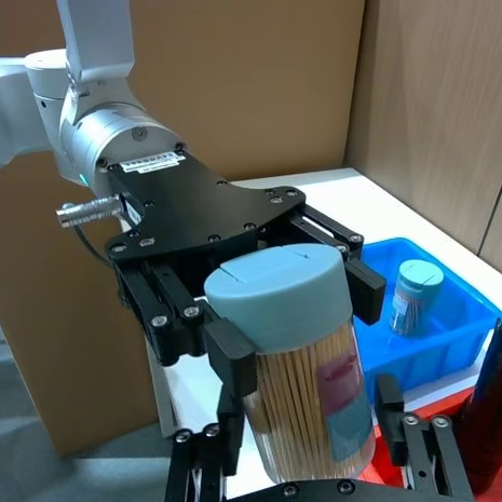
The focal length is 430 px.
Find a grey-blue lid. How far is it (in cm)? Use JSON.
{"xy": [283, 294], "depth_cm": 12.8}
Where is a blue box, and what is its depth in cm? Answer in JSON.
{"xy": [420, 358], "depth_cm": 41.1}
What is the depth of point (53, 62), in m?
0.28
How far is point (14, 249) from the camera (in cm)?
69.7
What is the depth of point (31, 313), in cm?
77.1
